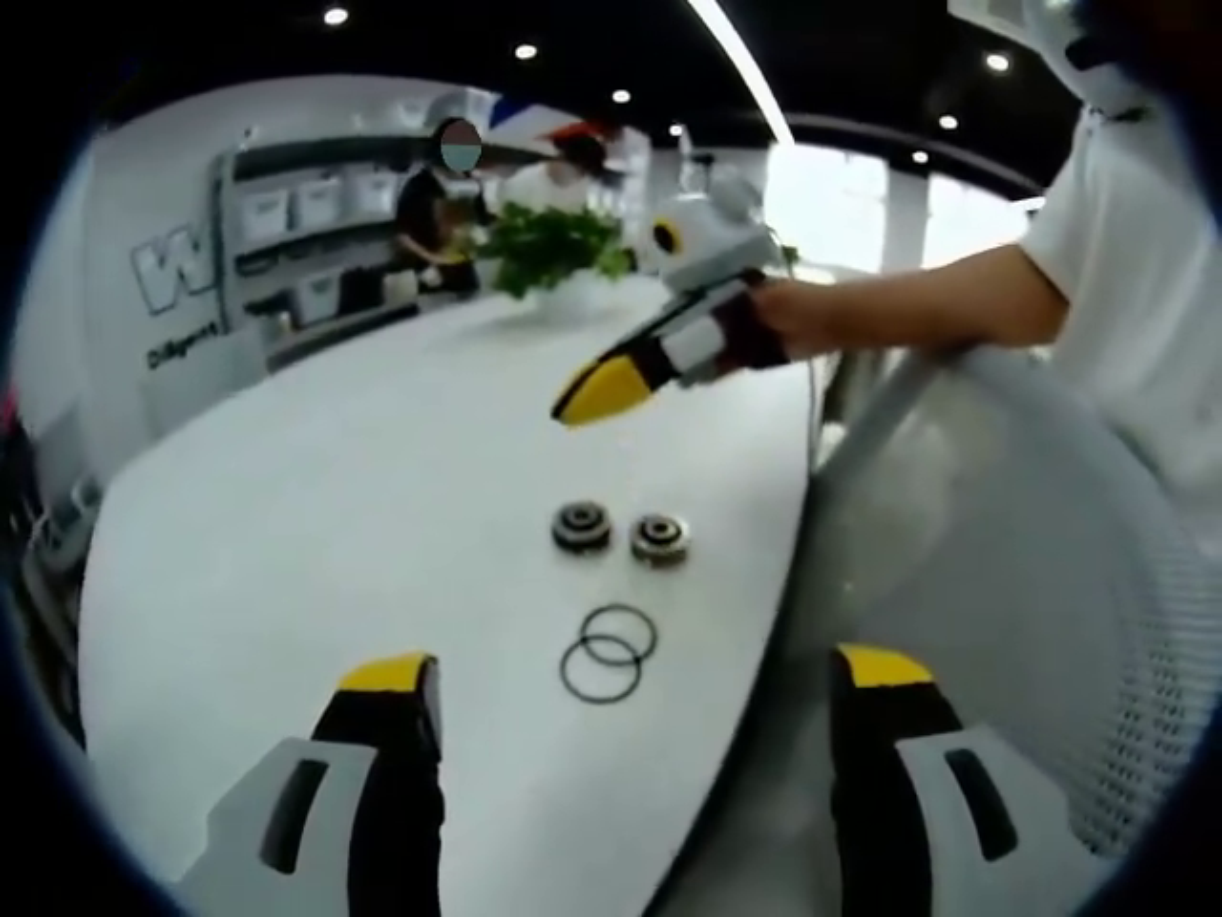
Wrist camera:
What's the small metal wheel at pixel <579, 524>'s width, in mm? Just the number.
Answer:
41
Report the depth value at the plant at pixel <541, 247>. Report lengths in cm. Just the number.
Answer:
76
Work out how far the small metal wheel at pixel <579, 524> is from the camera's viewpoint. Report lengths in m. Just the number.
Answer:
0.28
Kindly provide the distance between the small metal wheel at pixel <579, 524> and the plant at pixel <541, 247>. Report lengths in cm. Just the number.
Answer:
72
